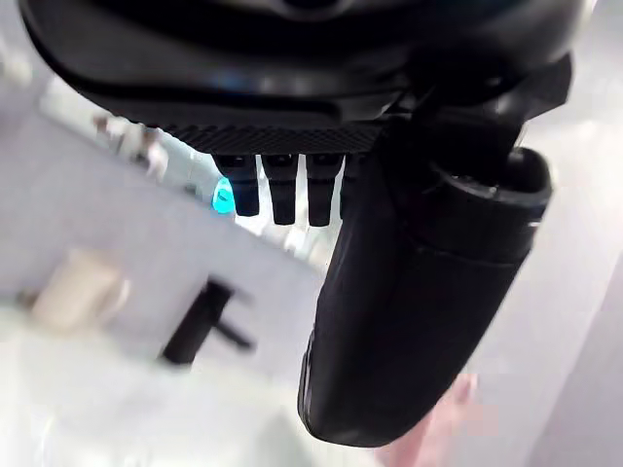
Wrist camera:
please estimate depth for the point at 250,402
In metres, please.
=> 0.55 metres
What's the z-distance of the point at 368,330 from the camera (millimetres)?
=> 59 millimetres
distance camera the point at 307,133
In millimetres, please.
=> 69 millimetres
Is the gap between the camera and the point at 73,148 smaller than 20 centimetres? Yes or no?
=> no
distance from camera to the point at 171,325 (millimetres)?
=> 553 millimetres
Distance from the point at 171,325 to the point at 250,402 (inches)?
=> 8 inches
